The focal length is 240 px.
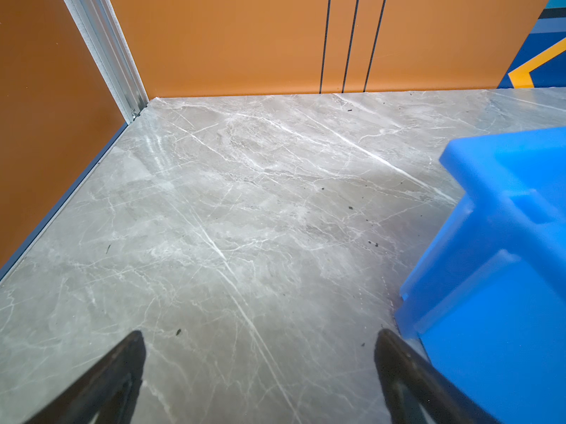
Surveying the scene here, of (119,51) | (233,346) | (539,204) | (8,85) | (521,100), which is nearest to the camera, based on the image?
(539,204)

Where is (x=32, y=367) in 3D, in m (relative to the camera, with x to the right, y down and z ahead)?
(-0.172, 0.100, 0.152)

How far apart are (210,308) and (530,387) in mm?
167

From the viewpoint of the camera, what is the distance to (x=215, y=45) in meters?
0.391

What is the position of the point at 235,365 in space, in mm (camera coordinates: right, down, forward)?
(-31, 93, 153)

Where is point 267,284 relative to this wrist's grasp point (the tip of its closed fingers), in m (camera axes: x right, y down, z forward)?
(-0.005, 0.004, 0.094)

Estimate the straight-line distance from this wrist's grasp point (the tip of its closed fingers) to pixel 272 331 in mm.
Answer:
77

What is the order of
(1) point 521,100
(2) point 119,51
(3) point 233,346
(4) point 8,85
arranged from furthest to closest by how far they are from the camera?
1. (2) point 119,51
2. (1) point 521,100
3. (4) point 8,85
4. (3) point 233,346

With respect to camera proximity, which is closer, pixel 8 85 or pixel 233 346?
pixel 233 346

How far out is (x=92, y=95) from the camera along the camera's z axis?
37.0 cm

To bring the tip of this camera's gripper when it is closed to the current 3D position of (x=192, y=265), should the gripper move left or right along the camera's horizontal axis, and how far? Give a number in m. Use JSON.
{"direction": "left", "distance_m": 0.070}

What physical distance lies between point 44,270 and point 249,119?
289 millimetres

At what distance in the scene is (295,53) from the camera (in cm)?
39.4

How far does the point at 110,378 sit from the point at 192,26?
46.1cm

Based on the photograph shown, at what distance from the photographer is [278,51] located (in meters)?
0.394

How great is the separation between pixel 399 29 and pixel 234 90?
0.279 m

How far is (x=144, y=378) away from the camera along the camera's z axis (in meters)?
0.149

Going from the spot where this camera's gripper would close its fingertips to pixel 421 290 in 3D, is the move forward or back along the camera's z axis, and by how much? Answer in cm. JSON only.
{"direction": "forward", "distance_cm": 4.3}

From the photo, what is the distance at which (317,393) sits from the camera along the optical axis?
0.475 feet

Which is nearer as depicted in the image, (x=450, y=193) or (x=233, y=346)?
(x=233, y=346)

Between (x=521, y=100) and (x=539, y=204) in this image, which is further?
(x=521, y=100)

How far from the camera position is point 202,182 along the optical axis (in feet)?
0.875

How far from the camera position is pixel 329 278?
19.1 cm

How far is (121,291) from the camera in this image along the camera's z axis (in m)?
0.186

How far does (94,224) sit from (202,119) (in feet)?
0.681

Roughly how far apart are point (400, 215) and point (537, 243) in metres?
0.155

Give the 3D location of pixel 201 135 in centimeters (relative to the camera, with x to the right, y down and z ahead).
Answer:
(-11.6, -10.2, 33.0)
